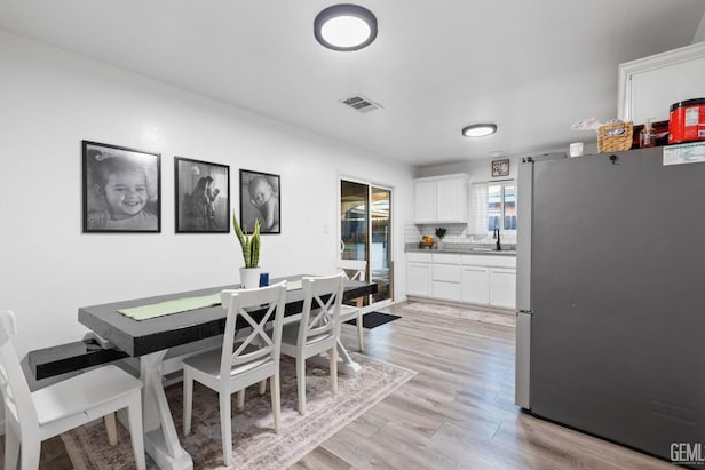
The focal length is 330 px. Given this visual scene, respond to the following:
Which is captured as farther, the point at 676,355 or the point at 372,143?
the point at 372,143

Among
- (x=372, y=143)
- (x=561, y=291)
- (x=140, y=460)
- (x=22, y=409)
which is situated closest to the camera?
(x=22, y=409)

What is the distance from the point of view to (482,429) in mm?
2072

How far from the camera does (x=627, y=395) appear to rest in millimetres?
1866

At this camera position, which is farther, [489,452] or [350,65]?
[350,65]

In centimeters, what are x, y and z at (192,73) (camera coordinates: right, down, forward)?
(-122, -123, 253)

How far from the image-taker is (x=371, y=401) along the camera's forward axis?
2391 millimetres

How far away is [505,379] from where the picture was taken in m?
2.76

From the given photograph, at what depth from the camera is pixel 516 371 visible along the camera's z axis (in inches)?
88.4

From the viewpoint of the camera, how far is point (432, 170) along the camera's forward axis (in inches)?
243

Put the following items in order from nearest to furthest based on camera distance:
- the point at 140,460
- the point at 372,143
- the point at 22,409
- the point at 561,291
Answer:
the point at 22,409, the point at 140,460, the point at 561,291, the point at 372,143

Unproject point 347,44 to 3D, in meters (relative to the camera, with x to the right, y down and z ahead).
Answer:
(-0.03, -1.18, 2.05)

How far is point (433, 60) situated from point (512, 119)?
5.53 feet

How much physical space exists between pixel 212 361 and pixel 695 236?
2644 mm

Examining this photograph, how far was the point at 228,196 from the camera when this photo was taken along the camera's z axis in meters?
3.08

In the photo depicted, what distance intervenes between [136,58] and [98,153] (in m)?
0.71

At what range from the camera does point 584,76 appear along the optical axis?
2570mm

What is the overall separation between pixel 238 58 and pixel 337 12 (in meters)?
0.89

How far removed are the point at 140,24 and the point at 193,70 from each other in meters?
0.55

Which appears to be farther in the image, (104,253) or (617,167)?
(104,253)

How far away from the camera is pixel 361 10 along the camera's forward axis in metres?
1.79

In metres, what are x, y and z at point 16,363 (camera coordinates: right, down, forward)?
(-1.33, 0.51, 1.31)

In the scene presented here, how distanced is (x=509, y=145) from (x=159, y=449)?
16.2 feet
